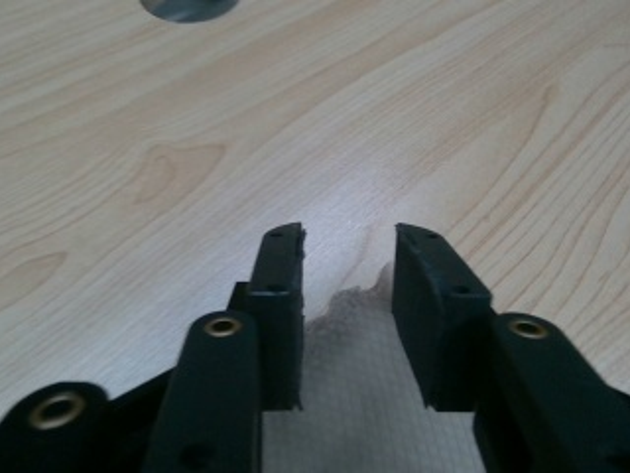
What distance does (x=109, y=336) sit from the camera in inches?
5.03

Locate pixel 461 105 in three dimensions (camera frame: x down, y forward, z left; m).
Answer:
(-0.056, 0.183, -0.062)

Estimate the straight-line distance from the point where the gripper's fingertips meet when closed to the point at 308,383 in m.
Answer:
0.039

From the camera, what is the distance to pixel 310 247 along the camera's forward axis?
146 mm

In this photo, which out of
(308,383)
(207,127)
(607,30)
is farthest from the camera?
(607,30)

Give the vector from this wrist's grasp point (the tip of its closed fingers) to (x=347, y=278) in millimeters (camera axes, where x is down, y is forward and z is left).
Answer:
(6, 28, -3)

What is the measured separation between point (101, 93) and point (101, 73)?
12 mm

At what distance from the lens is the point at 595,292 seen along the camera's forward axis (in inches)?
5.72

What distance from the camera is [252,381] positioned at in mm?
60

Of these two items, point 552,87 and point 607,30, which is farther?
point 607,30

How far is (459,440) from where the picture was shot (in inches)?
4.74

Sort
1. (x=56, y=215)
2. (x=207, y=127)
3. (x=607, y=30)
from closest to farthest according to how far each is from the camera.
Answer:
1. (x=56, y=215)
2. (x=207, y=127)
3. (x=607, y=30)

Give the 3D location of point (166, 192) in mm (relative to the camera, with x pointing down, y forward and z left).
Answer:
(-16, 153, 54)

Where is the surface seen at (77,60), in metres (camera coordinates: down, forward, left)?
(-0.076, 0.181, 0.102)

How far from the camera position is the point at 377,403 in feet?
0.407

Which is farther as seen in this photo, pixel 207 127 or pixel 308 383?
pixel 207 127

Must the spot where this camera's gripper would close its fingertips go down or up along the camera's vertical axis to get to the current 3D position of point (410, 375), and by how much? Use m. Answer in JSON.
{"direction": "down", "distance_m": 0.034}

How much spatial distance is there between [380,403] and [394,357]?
1.4cm

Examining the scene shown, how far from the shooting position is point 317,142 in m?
0.168

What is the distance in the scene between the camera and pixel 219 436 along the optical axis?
0.050 m

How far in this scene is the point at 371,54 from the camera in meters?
0.194

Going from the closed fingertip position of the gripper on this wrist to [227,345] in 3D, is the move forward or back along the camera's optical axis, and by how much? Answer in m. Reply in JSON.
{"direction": "back", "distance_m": 0.047}

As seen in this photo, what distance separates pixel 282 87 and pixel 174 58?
50 millimetres

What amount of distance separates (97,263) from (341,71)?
0.413 ft

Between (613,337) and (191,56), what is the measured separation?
0.193 m

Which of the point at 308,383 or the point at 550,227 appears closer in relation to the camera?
the point at 308,383

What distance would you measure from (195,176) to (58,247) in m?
0.052
